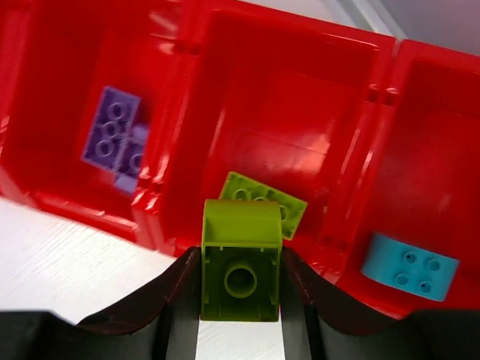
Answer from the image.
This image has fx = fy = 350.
(1) With respect to the tray at column 375, row 75, does the cyan lego at column 405, row 265 appear down or up in the frame?
[A] down [B] up
Solution: [A] down
(2) If a person carried the flat green lego at column 289, row 208 to the lime green lego at column 241, row 252, would they be moving it farther from the camera or closer to the camera?
[A] closer [B] farther
Solution: [A] closer
(3) The lime green lego at column 241, row 252 is where the tray at column 375, row 75 has to end up. Which way does it move, left or right?
[A] right [B] left
Solution: [B] left
(4) For a robot that picked up the flat green lego at column 289, row 208, which way would it carry it to reach the cyan lego at column 405, row 265, left or right in the frame?
[A] left [B] right
Solution: [B] right
(5) Does sliding the cyan lego at column 405, row 265 across to the lime green lego at column 241, row 252 bring it closer to the camera or take it farther from the camera?
[A] farther [B] closer
Solution: [B] closer
(6) In the frame, which way do you look from the tray at column 375, row 75 to find the flat green lego at column 289, row 208: down or up?
[A] down [B] up
Solution: [A] down
(7) Does the cyan lego at column 405, row 265 have a width smaller than 7 centimeters?
[A] Yes [B] No
Solution: [A] Yes
